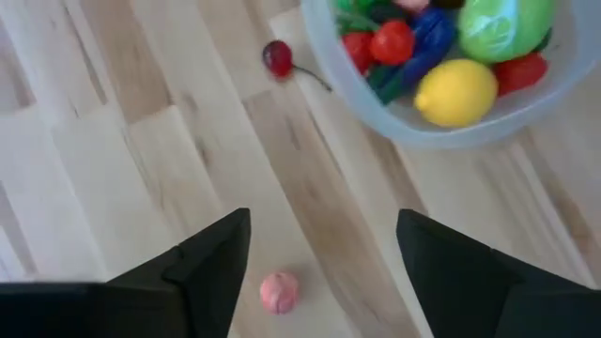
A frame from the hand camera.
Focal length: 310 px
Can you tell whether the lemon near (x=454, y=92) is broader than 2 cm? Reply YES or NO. YES
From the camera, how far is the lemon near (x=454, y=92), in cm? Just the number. 18.1
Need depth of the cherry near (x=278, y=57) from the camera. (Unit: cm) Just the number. 21.1
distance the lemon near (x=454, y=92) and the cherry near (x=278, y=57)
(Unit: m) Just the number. 0.116
